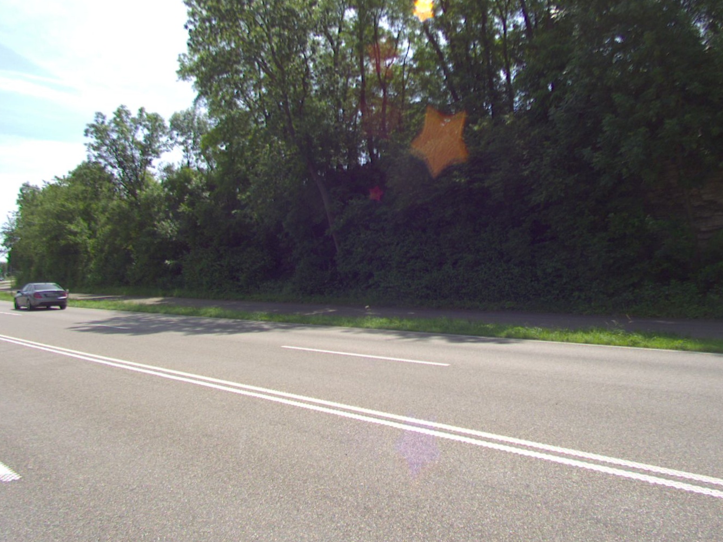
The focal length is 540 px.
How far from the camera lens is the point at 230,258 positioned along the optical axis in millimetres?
34917

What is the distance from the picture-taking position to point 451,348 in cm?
1089

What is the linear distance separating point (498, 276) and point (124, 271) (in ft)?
128

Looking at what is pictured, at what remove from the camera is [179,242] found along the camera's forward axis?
4353cm

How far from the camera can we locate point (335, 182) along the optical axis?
34.3m

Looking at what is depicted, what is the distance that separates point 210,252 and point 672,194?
27476 millimetres

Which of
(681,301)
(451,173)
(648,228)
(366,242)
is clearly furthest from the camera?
(366,242)

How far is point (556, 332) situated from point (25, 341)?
13.9m

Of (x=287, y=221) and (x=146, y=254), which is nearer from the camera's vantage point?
(x=287, y=221)

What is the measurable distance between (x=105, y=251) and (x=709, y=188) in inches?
1927

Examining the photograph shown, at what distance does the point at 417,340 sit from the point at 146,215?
35.9 meters

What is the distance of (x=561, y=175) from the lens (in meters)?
19.4

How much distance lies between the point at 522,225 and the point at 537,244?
976mm

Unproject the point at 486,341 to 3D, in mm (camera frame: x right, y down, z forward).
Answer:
(2746, 1498, 11846)

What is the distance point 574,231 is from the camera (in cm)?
1975

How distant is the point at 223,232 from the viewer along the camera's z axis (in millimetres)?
34888

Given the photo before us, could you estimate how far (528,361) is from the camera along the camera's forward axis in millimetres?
9094

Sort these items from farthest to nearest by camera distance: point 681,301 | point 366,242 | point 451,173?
1. point 366,242
2. point 451,173
3. point 681,301

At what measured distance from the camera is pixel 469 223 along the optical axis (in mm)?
22794

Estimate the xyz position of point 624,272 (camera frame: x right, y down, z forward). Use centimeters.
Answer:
(935, 4, 1907)

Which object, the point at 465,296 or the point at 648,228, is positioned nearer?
the point at 648,228

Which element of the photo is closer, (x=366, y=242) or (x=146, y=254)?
(x=366, y=242)

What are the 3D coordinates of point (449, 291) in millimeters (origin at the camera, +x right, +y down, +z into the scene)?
(3698, 845, 22754)
